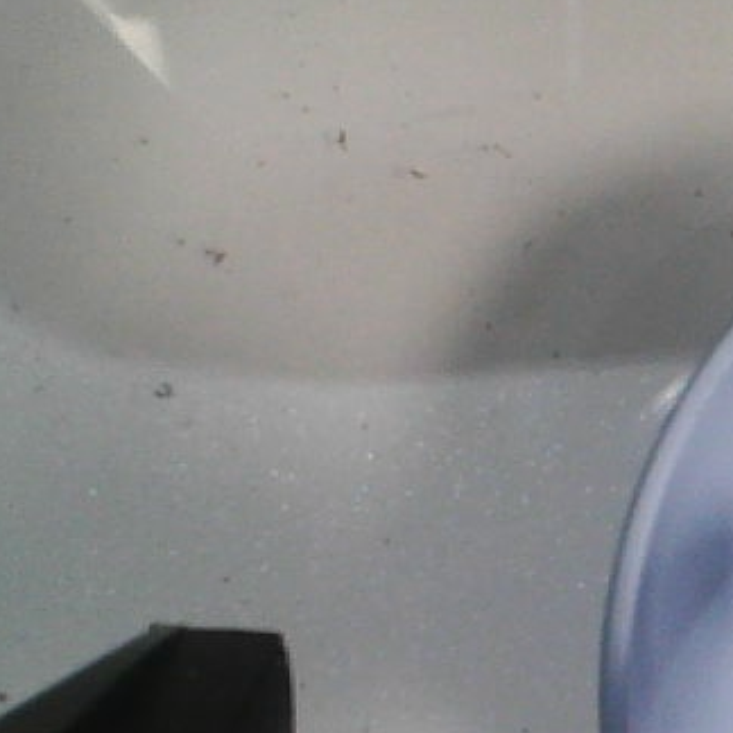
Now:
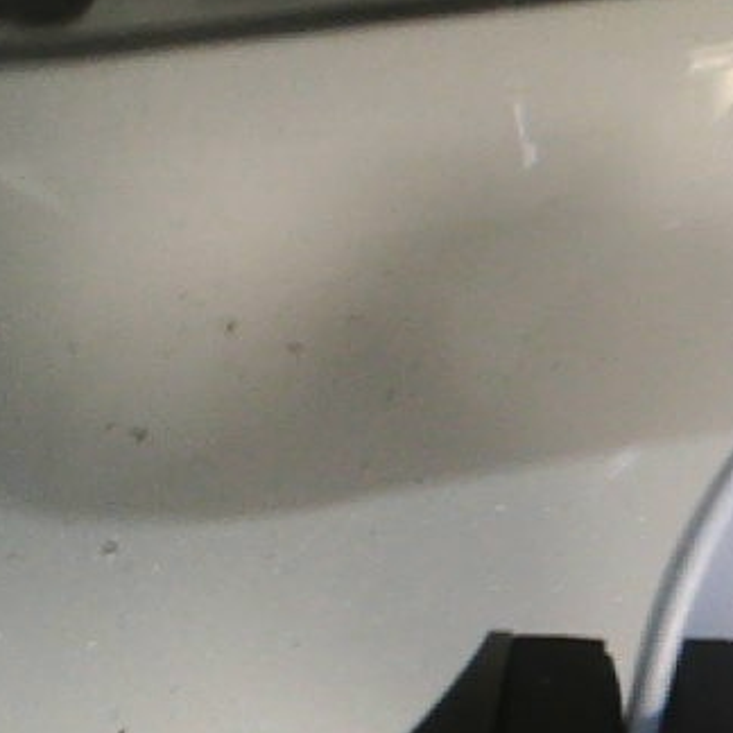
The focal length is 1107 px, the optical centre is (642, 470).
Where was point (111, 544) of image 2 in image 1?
[166, 386]
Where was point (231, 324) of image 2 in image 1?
[349, 132]
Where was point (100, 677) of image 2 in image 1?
[134, 555]
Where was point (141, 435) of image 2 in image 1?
[220, 256]
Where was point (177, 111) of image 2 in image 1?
out of view
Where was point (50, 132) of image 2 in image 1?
out of view
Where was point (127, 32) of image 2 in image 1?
out of view
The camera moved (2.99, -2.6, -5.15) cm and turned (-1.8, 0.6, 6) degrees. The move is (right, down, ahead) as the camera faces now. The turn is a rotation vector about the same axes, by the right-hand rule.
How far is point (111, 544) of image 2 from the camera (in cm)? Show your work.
Match in image 1: (166, 386)
Lens distortion: small
Corrected for the turn = (166, 386) rotated by (1.8, -0.6, -6) degrees = (143, 402)
Shift in y = 402 - 544 = -142 px
Pixels from centre = 402 - 470 = -68 px
Depth = (focal length * move down - pixels from centre * move ahead) / shift = (1107 * (-2.6) - (-68) * (-5.15)) / (-142) = (-2878.2 - 350.2) / (-142) = -3228.4 / (-142) = 22.7 cm
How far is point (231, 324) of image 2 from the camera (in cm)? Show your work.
Match in image 1: (349, 132)
Lens distortion: small
Corrected for the turn = (349, 132) rotated by (1.8, -0.6, -6) degrees = (298, 126)
Shift in y = 126 - 324 = -198 px
Pixels from centre = 126 - 470 = -344 px
Depth = (focal length * move down - pixels from centre * move ahead) / shift = (1107 * (-2.6) - (-344) * (-5.15)) / (-198) = (-2878.2 - 1771.6) / (-198) = -4649.8 / (-198) = 23.5 cm
